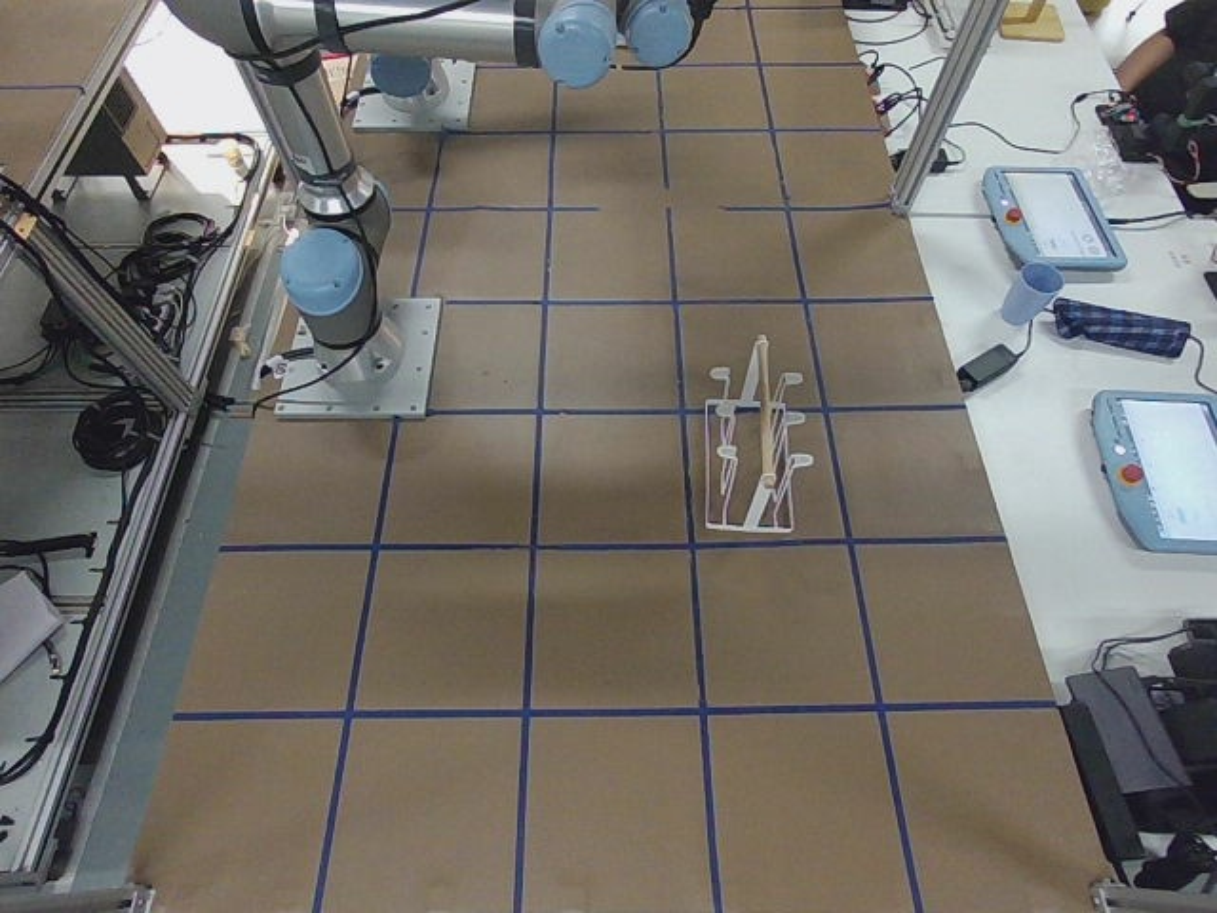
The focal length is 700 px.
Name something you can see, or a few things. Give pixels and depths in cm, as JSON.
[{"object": "blue cup on desk", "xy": [1037, 282], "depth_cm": 131.3}, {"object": "aluminium frame post", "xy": [963, 78], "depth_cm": 114.9}, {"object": "black power adapter", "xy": [970, 375], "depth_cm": 127.5}, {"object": "blue checkered pouch", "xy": [1073, 318], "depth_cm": 133.0}, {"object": "white wire cup rack", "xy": [748, 438], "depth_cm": 114.6}, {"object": "far white base plate", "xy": [447, 101], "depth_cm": 156.9}]
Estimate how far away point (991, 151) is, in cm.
162.1
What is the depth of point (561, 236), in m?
1.382
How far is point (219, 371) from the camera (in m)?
2.153
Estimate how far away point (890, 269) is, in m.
1.334
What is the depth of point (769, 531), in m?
1.067
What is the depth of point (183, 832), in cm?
87.6
